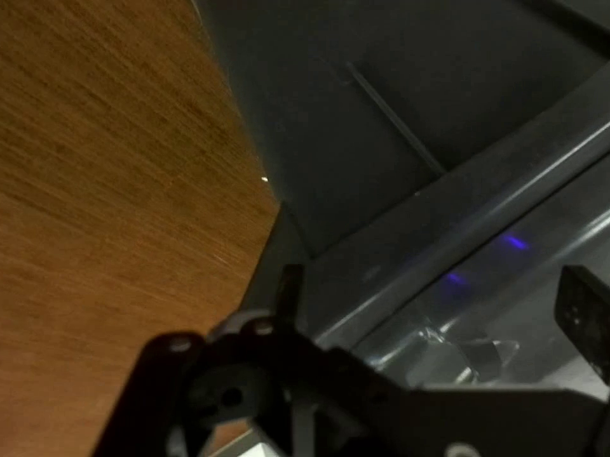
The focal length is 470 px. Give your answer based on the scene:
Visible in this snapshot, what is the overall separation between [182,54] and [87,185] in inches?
16.52

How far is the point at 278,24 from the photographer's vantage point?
488mm

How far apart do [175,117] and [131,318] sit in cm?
79.7

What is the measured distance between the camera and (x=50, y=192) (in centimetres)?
119.4

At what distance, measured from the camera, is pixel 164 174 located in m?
1.275

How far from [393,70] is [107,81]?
0.882 m

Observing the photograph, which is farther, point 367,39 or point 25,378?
point 25,378

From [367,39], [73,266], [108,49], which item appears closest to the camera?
[367,39]

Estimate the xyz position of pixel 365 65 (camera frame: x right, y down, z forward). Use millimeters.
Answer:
(49, -131, 371)

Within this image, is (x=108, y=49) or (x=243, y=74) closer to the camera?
(x=243, y=74)

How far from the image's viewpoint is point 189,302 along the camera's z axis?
1696 mm

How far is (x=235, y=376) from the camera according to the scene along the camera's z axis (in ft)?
0.377

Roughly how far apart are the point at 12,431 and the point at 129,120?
143.2 cm

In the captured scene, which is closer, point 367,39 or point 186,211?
point 367,39

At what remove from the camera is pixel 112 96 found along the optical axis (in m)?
1.081

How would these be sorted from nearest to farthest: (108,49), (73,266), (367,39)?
(367,39), (108,49), (73,266)

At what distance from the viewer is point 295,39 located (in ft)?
1.486

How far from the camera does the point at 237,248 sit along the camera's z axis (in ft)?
5.208

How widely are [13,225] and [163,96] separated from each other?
0.507 m

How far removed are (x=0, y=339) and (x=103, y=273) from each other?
377mm

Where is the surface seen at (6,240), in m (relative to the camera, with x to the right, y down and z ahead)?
(-0.752, 0.030, 1.245)

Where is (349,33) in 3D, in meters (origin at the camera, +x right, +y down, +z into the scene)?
(0.039, -0.171, 0.406)

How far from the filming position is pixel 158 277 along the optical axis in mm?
1548
